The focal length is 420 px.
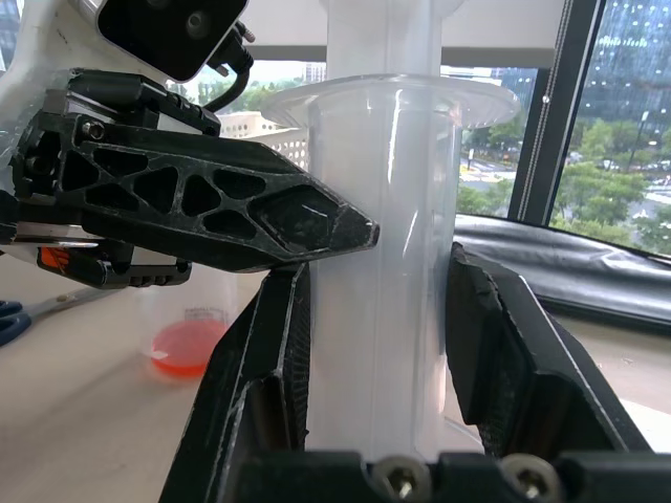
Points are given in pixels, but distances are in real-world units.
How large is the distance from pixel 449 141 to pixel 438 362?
0.050m

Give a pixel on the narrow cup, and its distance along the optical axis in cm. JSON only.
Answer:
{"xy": [193, 335], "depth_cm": 28.1}

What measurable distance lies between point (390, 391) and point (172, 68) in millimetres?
123

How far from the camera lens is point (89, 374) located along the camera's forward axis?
0.939 feet

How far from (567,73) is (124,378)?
79.8 centimetres

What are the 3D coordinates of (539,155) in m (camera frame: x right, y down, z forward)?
(0.391, -0.181, 0.768)

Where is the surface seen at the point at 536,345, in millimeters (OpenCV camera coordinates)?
(31, 14, 61)

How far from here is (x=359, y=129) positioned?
0.289 feet

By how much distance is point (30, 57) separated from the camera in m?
0.118

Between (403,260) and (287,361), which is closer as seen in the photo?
(287,361)

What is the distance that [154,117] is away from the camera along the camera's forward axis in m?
0.131

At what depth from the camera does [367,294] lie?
90 millimetres

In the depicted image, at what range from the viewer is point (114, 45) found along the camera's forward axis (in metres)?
0.125

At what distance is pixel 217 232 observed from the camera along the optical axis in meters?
0.092

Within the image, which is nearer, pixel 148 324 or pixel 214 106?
pixel 214 106

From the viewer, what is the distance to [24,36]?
0.388 feet

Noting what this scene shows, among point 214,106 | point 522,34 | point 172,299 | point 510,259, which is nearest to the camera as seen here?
point 214,106

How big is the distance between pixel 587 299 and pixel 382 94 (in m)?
0.418
